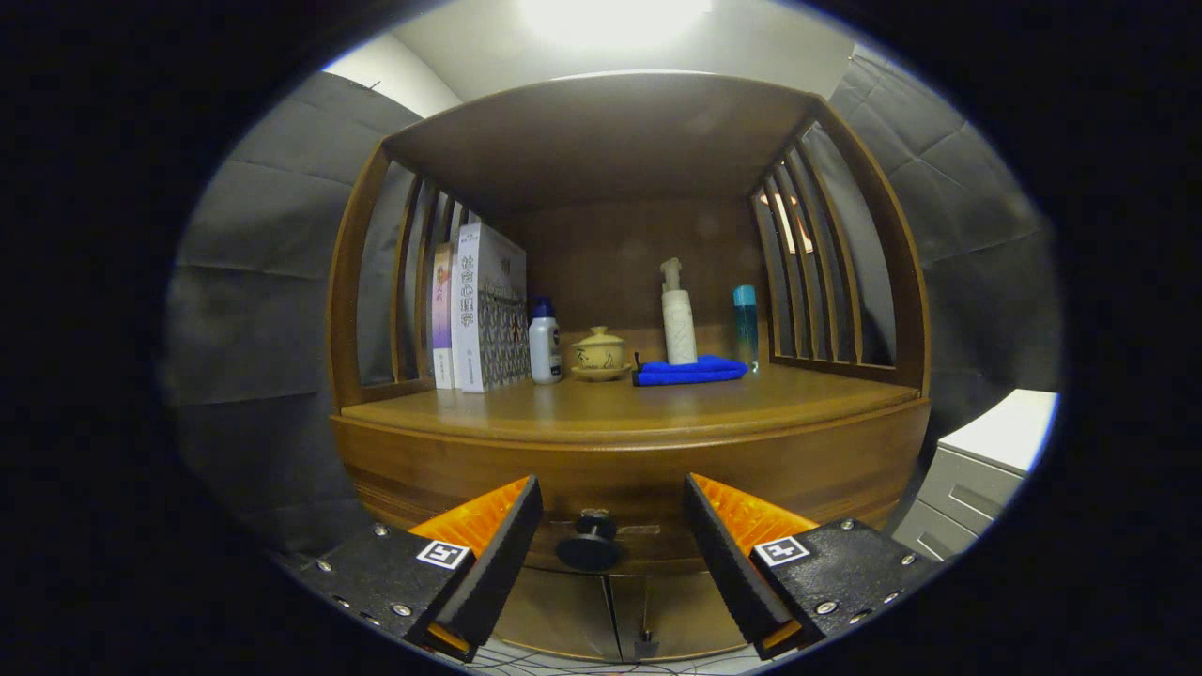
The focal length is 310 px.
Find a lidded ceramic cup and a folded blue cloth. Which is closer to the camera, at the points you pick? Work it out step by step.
Lidded ceramic cup: at (599, 351), depth: about 42.8 cm
Folded blue cloth: at (690, 370), depth: about 37.1 cm
Depths: 37.1 < 42.8
Answer: folded blue cloth
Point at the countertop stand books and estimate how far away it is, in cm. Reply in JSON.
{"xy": [479, 311], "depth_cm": 36.1}
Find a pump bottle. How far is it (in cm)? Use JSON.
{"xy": [679, 319], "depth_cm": 45.7}
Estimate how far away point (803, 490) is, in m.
0.163
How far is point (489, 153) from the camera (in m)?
0.326
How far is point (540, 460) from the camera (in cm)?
18.3
